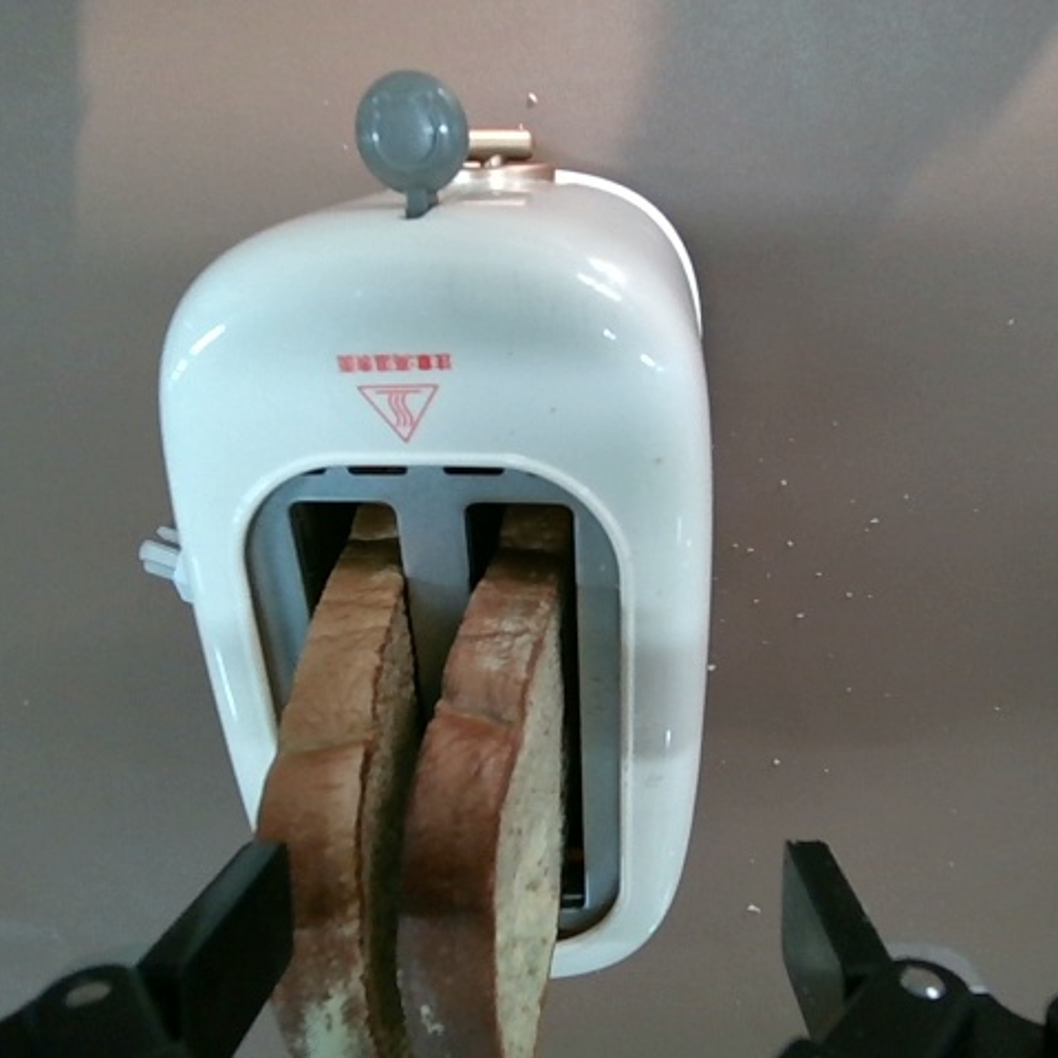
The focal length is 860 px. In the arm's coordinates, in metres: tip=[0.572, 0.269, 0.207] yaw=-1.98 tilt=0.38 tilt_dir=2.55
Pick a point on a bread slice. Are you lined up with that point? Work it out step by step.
Bread slice: at (481, 876)
Going straight down, the gripper lands at: (559, 742)
Offset right in the picture ≈ -0.009 m
Offset up in the picture ≈ 0.007 m (measured in the arm's xy plane; from this camera angle, the point appears below the landing spot)
Picture right, in the arm's axes = (cos(yaw), sin(yaw)) = (cos(-1.98), sin(-1.98)) = (-0.398, -0.917)
Picture up, in the arm's axes = (-sin(yaw), cos(yaw)) = (0.917, -0.398)
Move = offset right * picture right + offset up * picture up = -0.009 * (-0.398, -0.917) + 0.007 * (0.917, -0.398) = (0.010, 0.005) m
Goal = tip + move = (0.572, 0.269) + (0.010, 0.005) = (0.582, 0.274) m
Distance to move = sqrt(0.010^2 + 0.005^2) = 0.011 m
Lined up (within 0.02 m)? 0.011 < 0.02, so yes
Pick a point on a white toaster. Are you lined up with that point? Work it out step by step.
White toaster: at (466, 358)
Going straight down, the gripper lands at: (559, 742)
Offset right in the picture ≈ -0.019 m
Offset up in the picture ≈ 0.083 m
Picture right, in the arm's axes = (cos(yaw), sin(yaw)) = (cos(-1.98), sin(-1.98)) = (-0.398, -0.917)
Picture up, in the arm's axes = (-sin(yaw), cos(yaw)) = (0.917, -0.398)
Move = offset right * picture right + offset up * picture up = -0.019 * (-0.398, -0.917) + 0.083 * (0.917, -0.398) = (0.084, -0.016) m
Goal = tip + move = (0.572, 0.269) + (0.084, -0.016) = (0.656, 0.253) m
Distance to move = sqrt(0.084^2 + (-0.016)^2) = 0.086 m
Lined up (within 0.02 m)? 0.086 >= 0.02, so no
